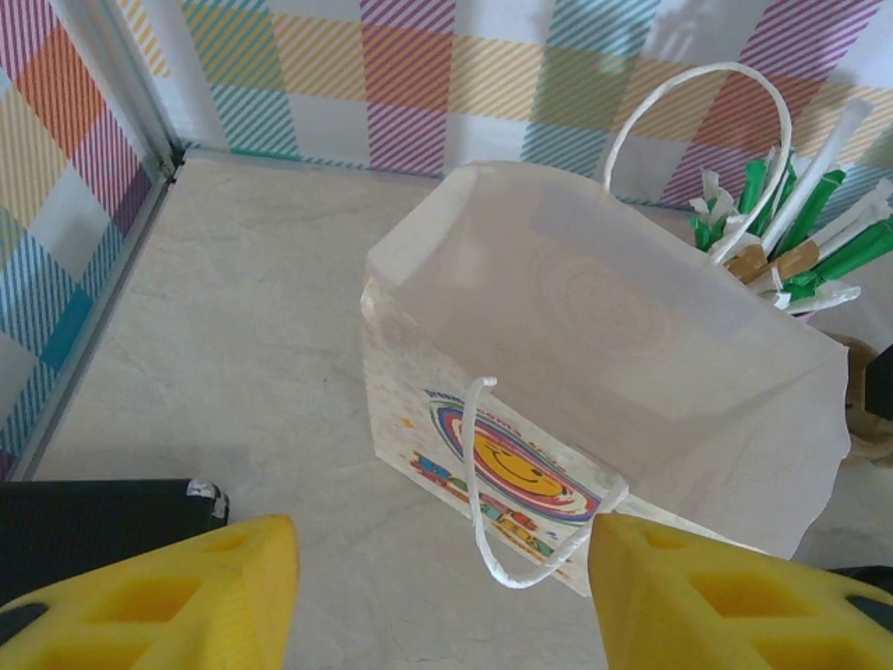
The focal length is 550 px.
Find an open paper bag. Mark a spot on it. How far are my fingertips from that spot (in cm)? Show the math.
Where the fingertips would meet: at (443, 544), depth ≈ 9.3 cm
Open paper bag: at (600, 349), depth ≈ 38.3 cm
Ahead = object depth − fingertip depth = 38.3 − 9.3 = 29.0 cm
Right of the fingertips ≈ 11.3 cm
Down from the fingertips ≈ -2.6 cm
Total distance = √(ahead² + right² + down²) = √(29.0² + 11.3² + (-2.6)²) = 31.2 cm
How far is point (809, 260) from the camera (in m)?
0.334
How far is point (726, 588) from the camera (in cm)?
7.0
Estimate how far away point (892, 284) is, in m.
0.606
